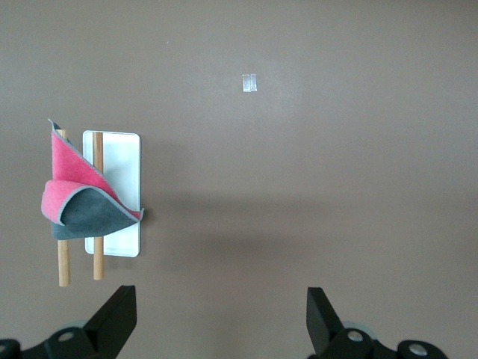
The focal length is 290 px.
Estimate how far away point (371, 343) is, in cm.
10.0
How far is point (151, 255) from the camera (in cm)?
57.4
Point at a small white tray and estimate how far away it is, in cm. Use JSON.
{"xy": [122, 147], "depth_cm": 54.1}
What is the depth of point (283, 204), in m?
0.552
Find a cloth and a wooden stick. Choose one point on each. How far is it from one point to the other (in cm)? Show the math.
Cloth: at (82, 206), depth ≈ 43.2 cm
Wooden stick: at (63, 244), depth ≈ 43.9 cm
Offset in the image plane ≈ 6.9 cm
Depth offset = 43.9 − 43.2 = 0.7 cm
Distance = √(offset in the image plane² + depth offset²) = √(6.9² + 0.7²) = 6.9 cm
